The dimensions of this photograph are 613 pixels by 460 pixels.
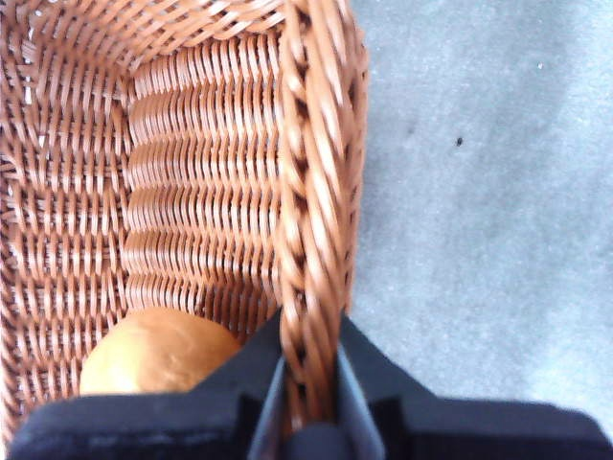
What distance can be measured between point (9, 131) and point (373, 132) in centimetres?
16.4

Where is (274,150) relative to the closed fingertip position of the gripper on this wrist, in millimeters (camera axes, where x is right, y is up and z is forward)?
(-14, 53, 18)

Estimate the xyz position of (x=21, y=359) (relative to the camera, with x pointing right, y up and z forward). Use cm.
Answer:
(-12.7, -5.7, 18.8)

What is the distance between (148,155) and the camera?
0.195 metres

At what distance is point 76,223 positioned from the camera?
200mm

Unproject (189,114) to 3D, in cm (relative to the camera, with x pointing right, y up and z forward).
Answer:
(-5.1, 4.6, 17.6)

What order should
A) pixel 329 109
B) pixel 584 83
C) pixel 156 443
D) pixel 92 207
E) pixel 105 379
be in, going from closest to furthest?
pixel 156 443 < pixel 329 109 < pixel 105 379 < pixel 584 83 < pixel 92 207

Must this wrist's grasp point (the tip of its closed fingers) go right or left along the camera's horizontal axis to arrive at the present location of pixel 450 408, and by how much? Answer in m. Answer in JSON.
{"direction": "right", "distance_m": 0.018}

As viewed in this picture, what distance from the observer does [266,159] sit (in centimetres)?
15.4

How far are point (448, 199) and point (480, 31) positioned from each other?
3.14 inches

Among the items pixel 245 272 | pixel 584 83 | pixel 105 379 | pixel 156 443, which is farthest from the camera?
pixel 584 83

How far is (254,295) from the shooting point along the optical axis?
15.7 centimetres

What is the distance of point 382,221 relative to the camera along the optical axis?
0.704 feet

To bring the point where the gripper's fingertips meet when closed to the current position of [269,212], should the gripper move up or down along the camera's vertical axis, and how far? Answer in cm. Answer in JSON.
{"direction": "up", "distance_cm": 3.2}

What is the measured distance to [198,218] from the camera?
0.171 meters

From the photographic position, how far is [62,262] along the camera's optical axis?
0.635ft

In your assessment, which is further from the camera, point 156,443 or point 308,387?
point 308,387

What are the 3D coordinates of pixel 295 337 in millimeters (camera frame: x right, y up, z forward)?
(-4, -23, 92)

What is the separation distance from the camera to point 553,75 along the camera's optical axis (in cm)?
18.6

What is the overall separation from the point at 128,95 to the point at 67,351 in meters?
0.119

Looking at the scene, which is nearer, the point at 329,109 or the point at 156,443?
the point at 156,443

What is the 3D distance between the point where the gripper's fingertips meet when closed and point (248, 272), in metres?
0.035

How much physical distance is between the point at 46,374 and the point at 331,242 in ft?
0.553

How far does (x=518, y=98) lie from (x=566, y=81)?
19 mm

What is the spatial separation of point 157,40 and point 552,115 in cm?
16.8

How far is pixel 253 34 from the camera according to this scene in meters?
0.158
